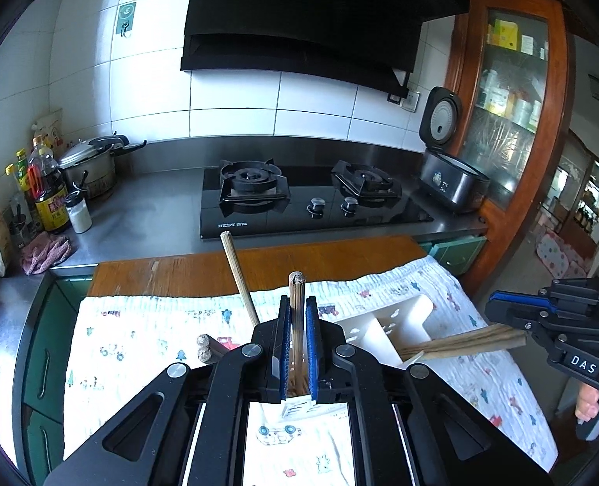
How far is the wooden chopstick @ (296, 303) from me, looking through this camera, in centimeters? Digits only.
12.0

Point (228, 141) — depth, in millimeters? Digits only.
824

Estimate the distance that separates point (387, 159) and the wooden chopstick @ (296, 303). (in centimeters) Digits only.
114.8

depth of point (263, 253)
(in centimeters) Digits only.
49.8

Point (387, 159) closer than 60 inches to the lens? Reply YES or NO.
YES

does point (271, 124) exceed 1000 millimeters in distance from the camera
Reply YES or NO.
NO

